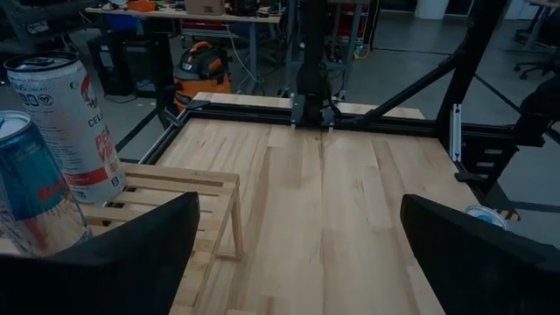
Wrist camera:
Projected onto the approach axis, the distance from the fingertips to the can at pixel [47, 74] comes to 6.1 inches.
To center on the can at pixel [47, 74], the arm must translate left.
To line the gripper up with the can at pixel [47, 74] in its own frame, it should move 8.3 inches left and 1.7 inches up.
